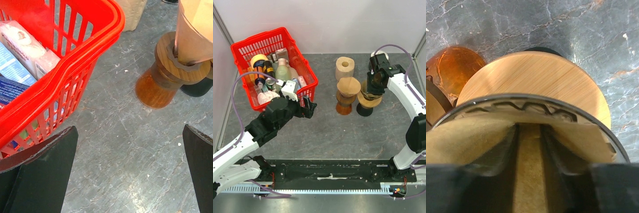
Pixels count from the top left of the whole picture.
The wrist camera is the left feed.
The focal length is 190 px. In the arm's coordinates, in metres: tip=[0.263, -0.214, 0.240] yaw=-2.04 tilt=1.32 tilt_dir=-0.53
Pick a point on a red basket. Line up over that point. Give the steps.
Red basket: pixel (92, 44)
Spot straight below the gripper: (99, 167)
Offset right in the image ≈ -0.036 m
Offset up in the image ≈ 0.066 m
Image right, in the arm's axes = (cos(yaw), sin(yaw)) = (cos(-2.04), sin(-2.04)) = (-0.452, -0.892)
Image up, in the arm's axes = (-sin(yaw), cos(yaw)) = (0.892, -0.452)
Move = offset right × image right + offset up × image up = -0.036 × (-0.452, -0.892) + 0.066 × (0.892, -0.452) = (0.075, 0.002) m
New position = tip + move = (0.263, -0.214) + (0.075, 0.002) = (0.338, -0.212) m
Length of the move = √(0.075² + 0.002²) = 0.075 m
Lined up before moving (within 0.02 m)? 0.075 ≥ 0.02, so no
